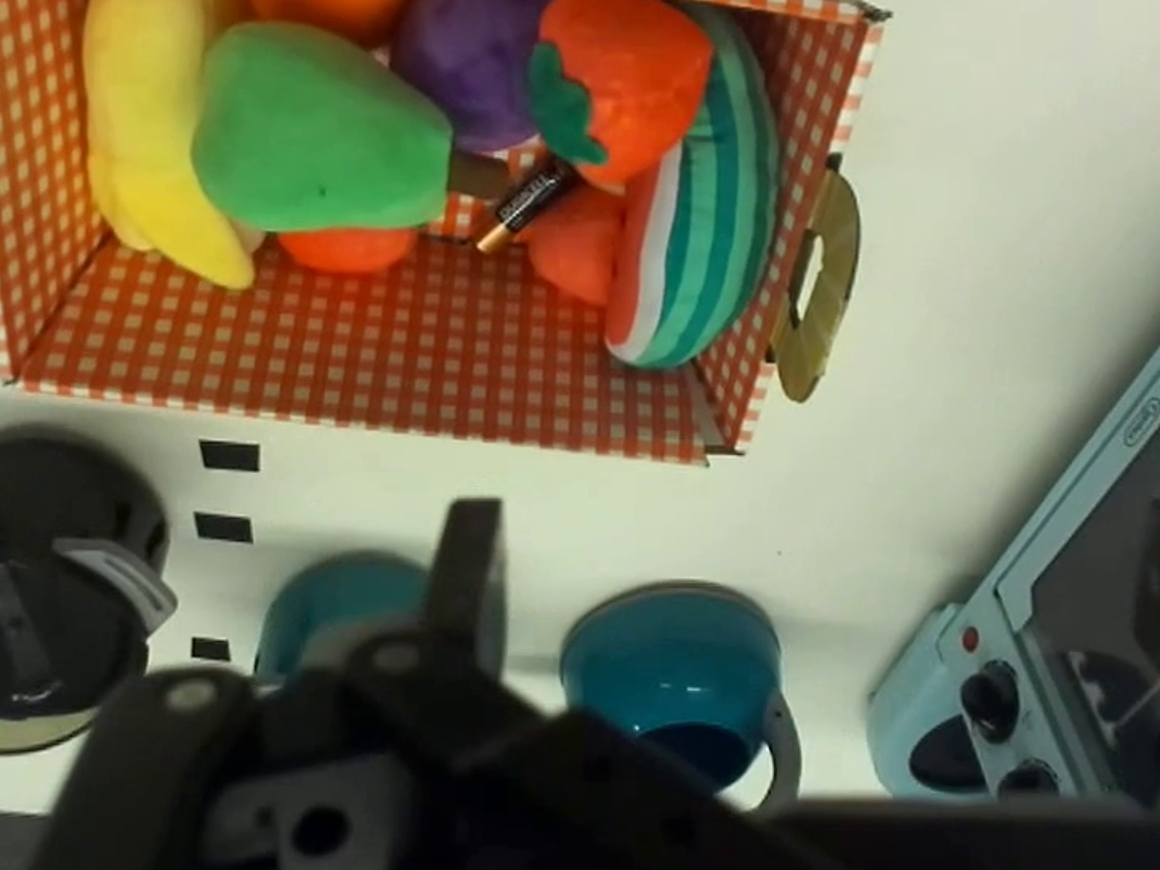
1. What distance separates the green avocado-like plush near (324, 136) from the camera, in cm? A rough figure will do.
Somewhere near 35 cm.
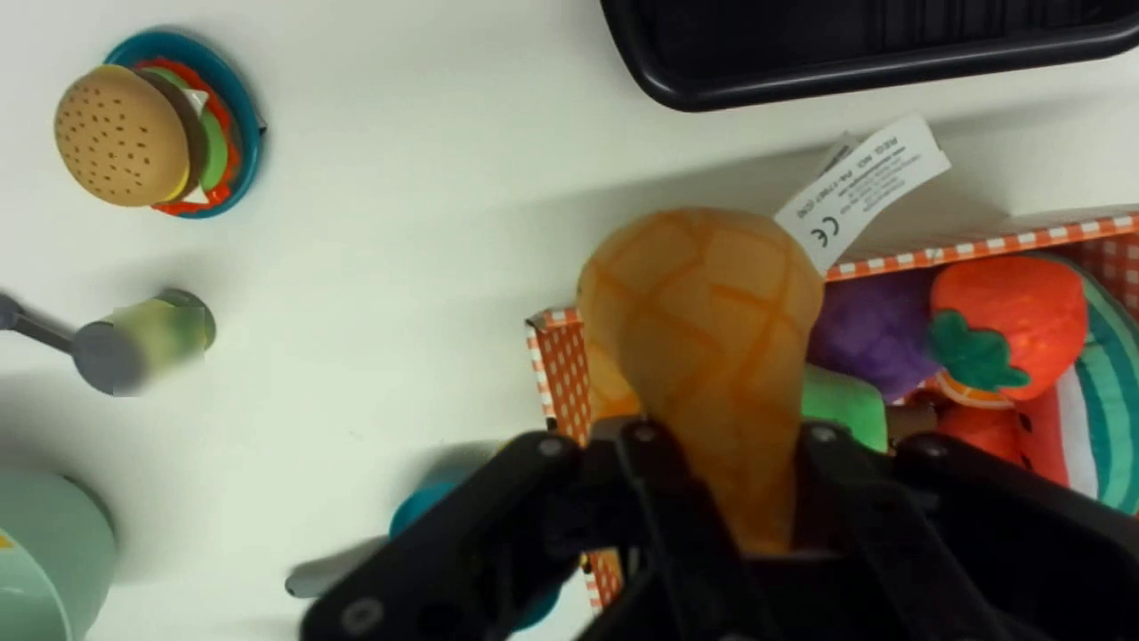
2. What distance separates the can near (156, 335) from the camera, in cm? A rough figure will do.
Somewhere near 38 cm.
